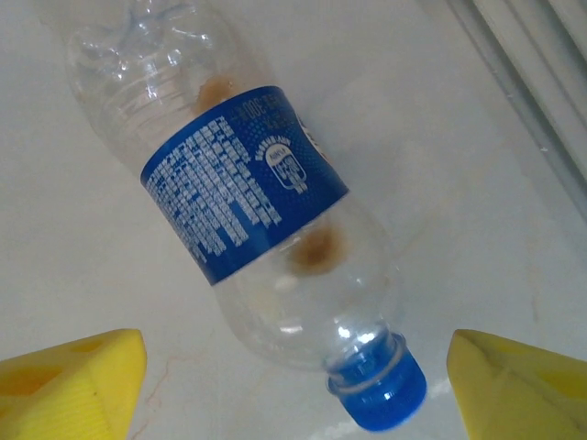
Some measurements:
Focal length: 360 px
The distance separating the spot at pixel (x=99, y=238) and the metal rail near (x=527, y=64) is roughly 20 cm.
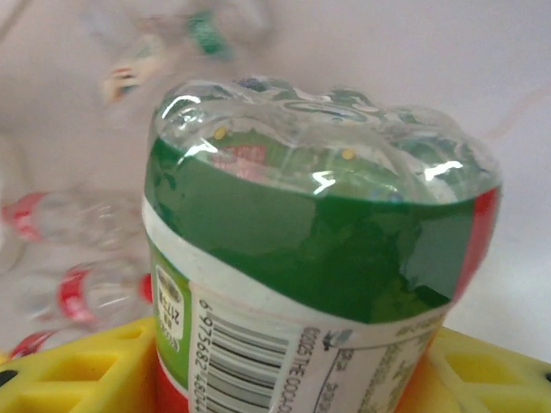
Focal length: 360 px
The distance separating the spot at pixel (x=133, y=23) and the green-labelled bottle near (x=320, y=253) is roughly 33 cm.
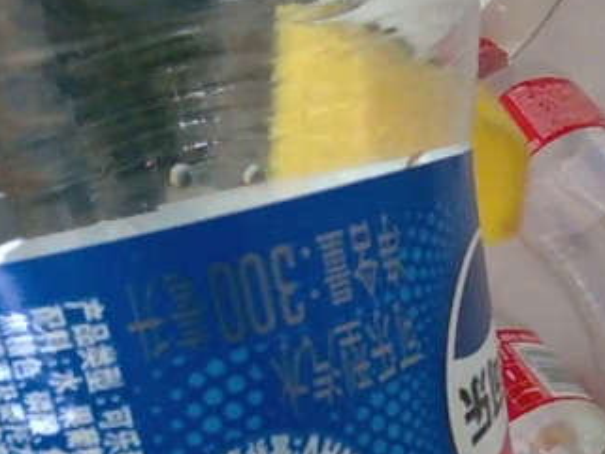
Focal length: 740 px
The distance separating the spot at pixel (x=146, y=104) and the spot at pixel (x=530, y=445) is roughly 26 cm.
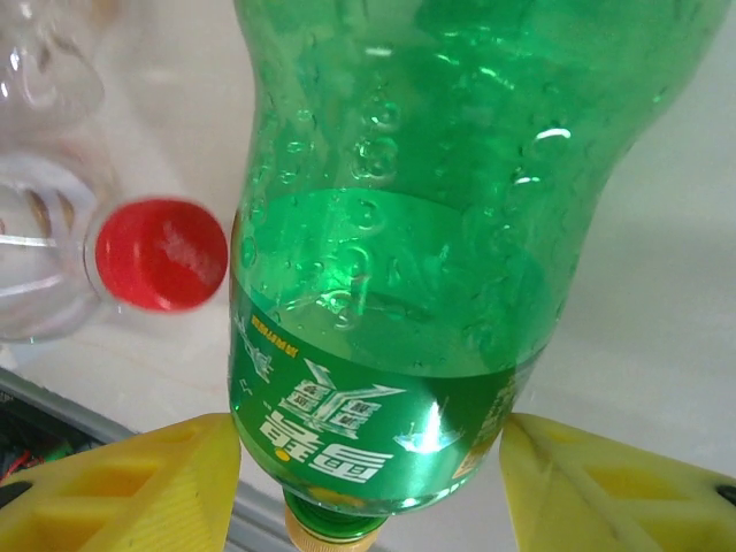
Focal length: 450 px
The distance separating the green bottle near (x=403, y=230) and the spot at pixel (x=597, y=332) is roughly 6 cm.
